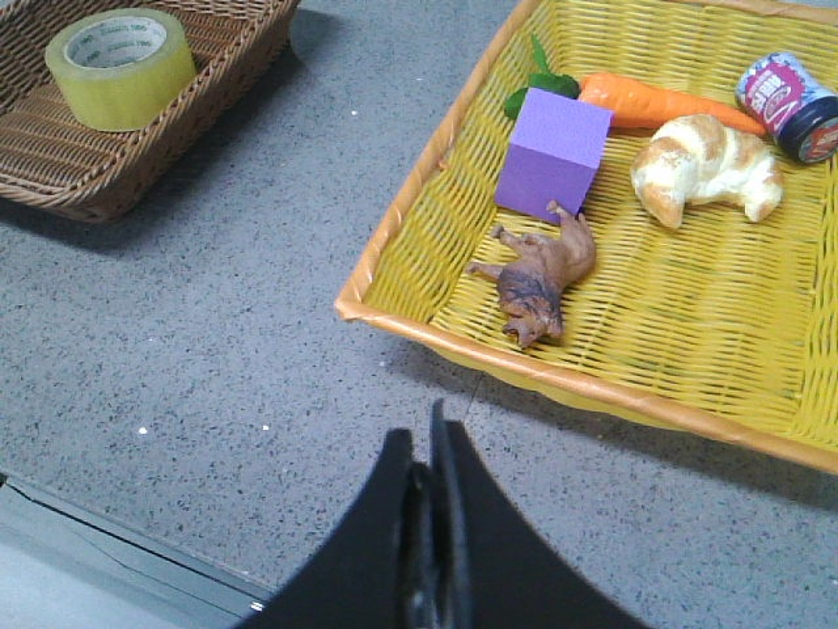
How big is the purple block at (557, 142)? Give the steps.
Physical size ≈ 8.2 cm
Edge pixels: (536, 216), (570, 98)
Size in the image = √((570 - 536)² + (216 - 98)²) = 123 px
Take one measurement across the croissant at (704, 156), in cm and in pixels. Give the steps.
Physical size ≈ 6.1 cm
Edge pixels: (700, 114), (709, 203)
Size in the image = √((709 - 700)² + (203 - 114)²) = 89 px
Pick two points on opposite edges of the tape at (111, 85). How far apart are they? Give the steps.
Physical size ≈ 10.7 cm
Edge pixels: (64, 97), (185, 36)
Size in the image = √((185 - 64)² + (97 - 36)²) = 136 px
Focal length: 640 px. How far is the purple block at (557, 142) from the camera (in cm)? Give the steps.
Distance from the camera = focal length · physical size / size in the image = 640 · 8.2 / 123 = 42.7 cm
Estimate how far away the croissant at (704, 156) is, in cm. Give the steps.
Distance from the camera = focal length · physical size / size in the image = 640 · 6.1 / 89 = 43.9 cm
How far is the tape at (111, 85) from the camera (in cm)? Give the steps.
Distance from the camera = focal length · physical size / size in the image = 640 · 10.7 / 136 = 50.4 cm
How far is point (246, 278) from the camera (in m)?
0.454
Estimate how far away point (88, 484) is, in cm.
36.6
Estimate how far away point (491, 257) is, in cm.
44.0
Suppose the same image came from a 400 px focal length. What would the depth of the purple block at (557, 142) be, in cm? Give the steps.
Distance from the camera = focal length · physical size / size in the image = 400 · 8.2 / 123 = 26.7 cm
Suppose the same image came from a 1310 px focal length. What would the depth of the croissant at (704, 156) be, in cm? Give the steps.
Distance from the camera = focal length · physical size / size in the image = 1310 · 6.1 / 89 = 89.8 cm
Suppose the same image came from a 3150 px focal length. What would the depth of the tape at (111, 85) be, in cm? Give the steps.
Distance from the camera = focal length · physical size / size in the image = 3150 · 10.7 / 136 = 247.8 cm
